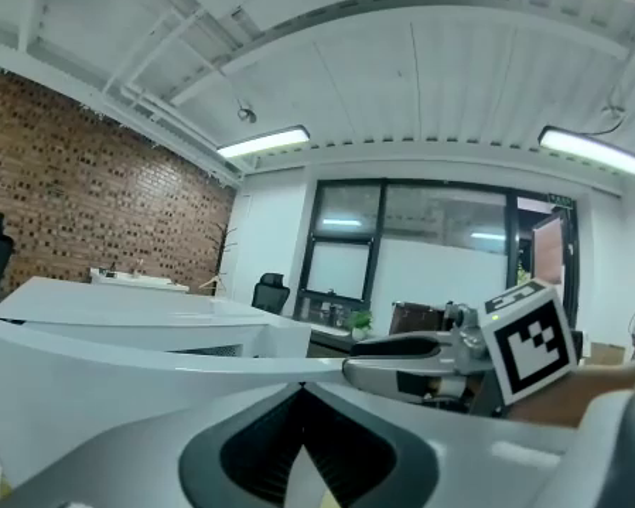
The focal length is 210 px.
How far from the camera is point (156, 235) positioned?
90.05 inches

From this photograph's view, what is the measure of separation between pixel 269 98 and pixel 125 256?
7.733 ft

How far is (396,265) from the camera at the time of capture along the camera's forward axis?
247.6cm

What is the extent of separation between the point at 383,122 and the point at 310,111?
78.1 cm

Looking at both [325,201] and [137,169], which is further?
[325,201]

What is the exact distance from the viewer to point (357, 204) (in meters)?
2.844

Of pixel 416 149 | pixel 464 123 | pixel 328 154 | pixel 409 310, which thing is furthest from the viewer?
pixel 328 154

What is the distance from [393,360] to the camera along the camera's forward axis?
16.7 centimetres

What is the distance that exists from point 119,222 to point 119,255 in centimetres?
37.1

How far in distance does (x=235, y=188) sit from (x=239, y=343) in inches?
141.26

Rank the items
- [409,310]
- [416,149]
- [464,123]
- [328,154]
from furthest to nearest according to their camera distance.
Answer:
1. [328,154]
2. [416,149]
3. [464,123]
4. [409,310]

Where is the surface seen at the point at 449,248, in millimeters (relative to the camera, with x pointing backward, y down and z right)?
(-2290, -94, 1523)

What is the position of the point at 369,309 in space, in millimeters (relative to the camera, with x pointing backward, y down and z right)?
(-2462, 652, 632)

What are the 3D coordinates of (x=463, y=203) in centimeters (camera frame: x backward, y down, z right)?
(-232.2, -64.8, 174.9)

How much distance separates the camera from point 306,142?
268.3 cm

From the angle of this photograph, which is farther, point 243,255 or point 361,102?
point 243,255

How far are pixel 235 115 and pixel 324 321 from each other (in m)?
2.764

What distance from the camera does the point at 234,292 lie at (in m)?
2.955

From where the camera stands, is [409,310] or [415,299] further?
[415,299]

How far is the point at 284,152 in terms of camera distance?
2.987 m

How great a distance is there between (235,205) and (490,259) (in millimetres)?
3604

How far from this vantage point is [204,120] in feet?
7.613

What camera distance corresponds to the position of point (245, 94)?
1.911m
